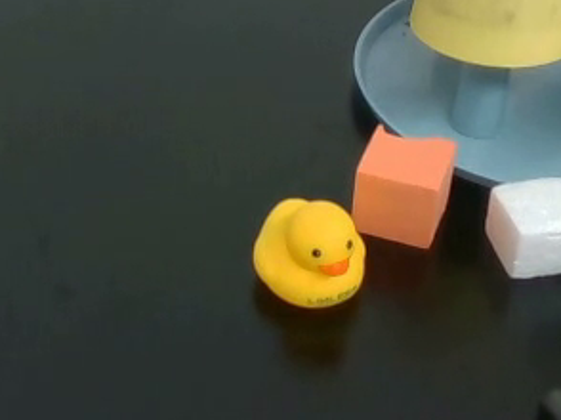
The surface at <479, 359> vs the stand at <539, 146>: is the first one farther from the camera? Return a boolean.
false
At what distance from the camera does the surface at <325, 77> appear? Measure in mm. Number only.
627
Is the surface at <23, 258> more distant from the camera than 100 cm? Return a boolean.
false
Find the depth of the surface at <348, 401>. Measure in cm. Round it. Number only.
45
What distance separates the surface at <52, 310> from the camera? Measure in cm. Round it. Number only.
48
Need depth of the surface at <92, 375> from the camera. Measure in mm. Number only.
457
